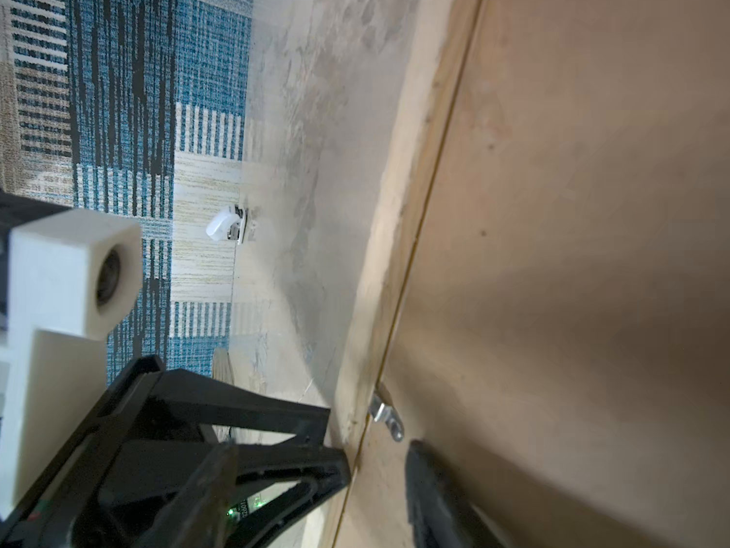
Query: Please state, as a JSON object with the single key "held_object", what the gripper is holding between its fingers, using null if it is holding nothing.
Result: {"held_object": null}
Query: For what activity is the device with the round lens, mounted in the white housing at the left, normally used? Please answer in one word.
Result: Imaging
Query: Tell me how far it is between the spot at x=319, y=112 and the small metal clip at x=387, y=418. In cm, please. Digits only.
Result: 17.2
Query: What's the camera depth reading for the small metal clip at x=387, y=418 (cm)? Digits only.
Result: 11.8
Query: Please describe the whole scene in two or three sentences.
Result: A black gripper and a white housing with a round lens appear at the left and bottom of the view, beside a large, plain, light brown surface that fills the right side. A small, shiny metal piece lies at a seam near the gripper's fingers. Beyond a pale, smudged surface, a patterned textile in blue, white, beige and dark tones is visible at the upper left.
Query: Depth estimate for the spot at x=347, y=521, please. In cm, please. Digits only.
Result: 14.4
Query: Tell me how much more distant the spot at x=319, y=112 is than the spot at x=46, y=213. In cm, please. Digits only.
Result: 12.4
